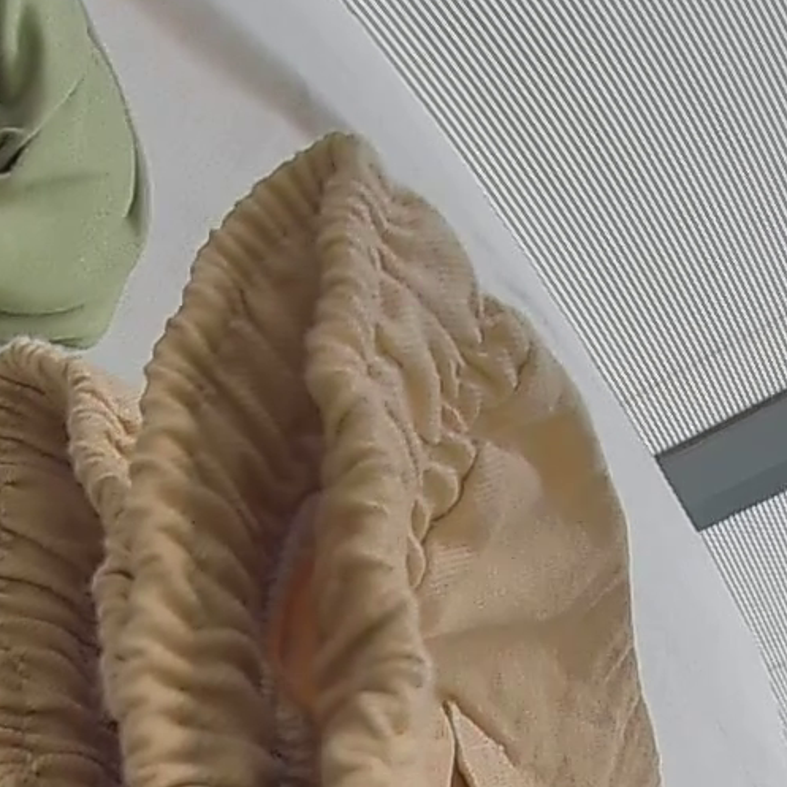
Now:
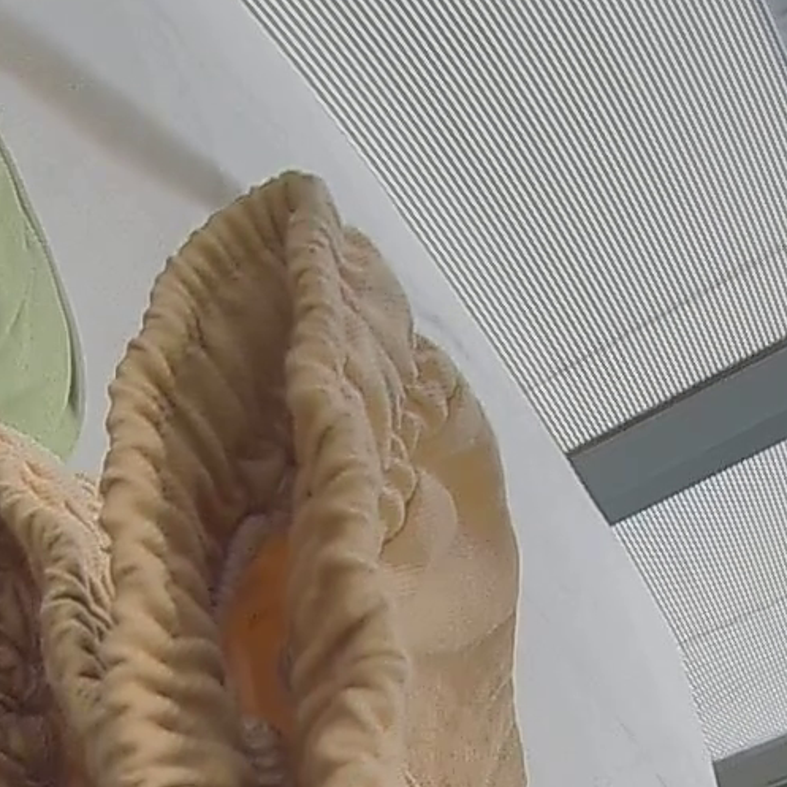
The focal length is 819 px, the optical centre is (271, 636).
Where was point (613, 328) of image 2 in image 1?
[702, 325]
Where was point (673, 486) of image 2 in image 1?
[757, 495]
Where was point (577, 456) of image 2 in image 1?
[662, 459]
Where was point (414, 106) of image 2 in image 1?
[498, 90]
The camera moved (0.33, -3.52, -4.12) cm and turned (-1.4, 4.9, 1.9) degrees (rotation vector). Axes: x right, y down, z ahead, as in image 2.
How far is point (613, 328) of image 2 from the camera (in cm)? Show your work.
In image 1: (702, 325)
Lens distortion: too large to triangulate
Estimated depth ≈ 126.4 cm
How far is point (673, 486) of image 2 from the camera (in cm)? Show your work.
In image 1: (757, 495)
Lens distortion: too large to triangulate
Estimated depth ≈ 136.9 cm
